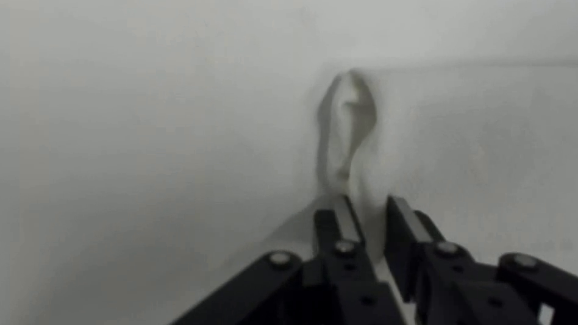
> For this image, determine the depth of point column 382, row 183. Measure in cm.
16 cm, roughly.
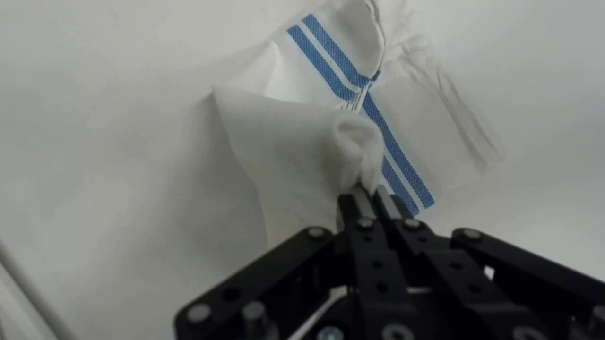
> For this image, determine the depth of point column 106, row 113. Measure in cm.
28 cm, roughly.
